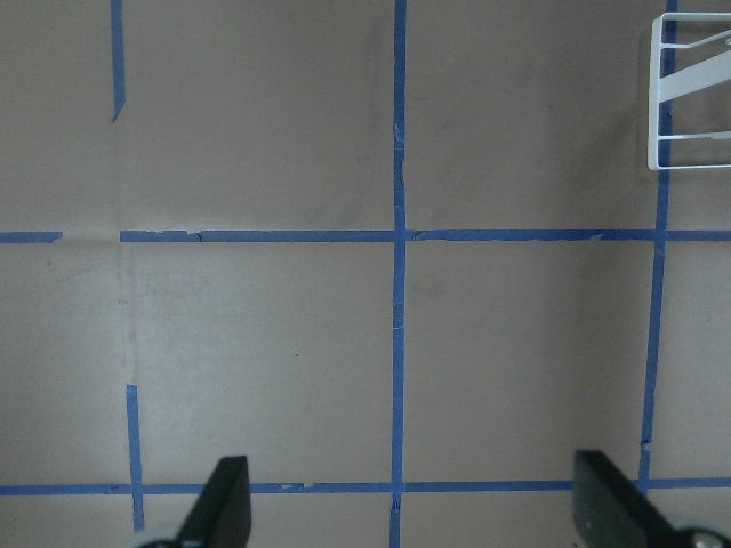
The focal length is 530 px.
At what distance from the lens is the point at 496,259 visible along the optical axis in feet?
1.583

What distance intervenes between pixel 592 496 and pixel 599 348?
395 mm

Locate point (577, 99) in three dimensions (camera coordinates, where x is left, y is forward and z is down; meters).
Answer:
(-0.185, 0.468, -0.154)

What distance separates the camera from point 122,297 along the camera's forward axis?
481mm

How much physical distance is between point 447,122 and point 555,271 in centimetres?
16.6

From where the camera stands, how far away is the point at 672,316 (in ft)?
1.612

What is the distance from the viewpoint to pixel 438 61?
462 mm

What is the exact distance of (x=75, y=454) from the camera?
0.497 meters

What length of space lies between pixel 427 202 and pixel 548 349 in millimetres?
177

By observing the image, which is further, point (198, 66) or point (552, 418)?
point (552, 418)

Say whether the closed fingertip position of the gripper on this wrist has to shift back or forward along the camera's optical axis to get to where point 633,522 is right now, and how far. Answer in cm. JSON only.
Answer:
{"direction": "back", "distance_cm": 4.9}

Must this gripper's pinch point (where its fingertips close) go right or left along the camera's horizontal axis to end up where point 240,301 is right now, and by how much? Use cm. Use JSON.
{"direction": "left", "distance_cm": 12.8}

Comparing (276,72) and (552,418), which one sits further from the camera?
(552,418)

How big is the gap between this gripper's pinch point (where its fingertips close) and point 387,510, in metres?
0.387

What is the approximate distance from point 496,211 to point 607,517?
1.233 feet

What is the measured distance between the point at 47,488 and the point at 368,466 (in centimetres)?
30.5

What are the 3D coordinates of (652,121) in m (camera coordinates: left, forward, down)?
(-0.250, 0.465, -0.134)

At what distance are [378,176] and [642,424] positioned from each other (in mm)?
341

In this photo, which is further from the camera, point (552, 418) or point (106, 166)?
point (552, 418)

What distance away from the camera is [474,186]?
18.68 inches

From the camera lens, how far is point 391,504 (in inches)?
19.98

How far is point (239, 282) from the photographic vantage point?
481 mm

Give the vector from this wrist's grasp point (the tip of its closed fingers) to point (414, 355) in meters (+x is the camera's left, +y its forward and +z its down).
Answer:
(-0.031, 0.331, 0.018)

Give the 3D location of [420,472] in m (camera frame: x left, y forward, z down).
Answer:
(-0.050, 0.504, 0.188)

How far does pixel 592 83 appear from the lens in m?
0.466
